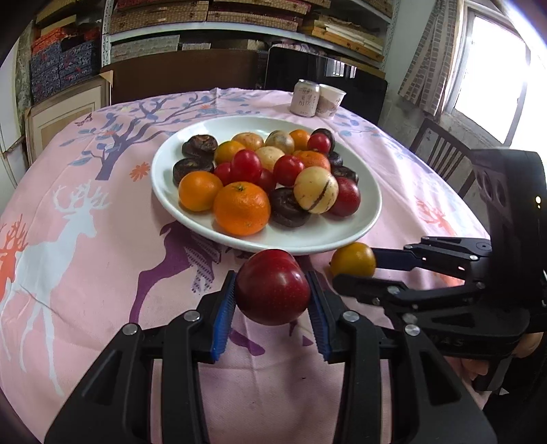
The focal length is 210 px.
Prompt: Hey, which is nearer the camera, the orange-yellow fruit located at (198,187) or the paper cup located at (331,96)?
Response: orange-yellow fruit

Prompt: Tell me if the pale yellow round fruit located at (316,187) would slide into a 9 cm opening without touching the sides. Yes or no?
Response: yes

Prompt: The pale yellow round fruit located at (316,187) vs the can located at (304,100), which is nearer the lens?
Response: pale yellow round fruit

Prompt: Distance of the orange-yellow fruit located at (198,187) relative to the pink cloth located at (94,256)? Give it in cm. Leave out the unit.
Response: 12

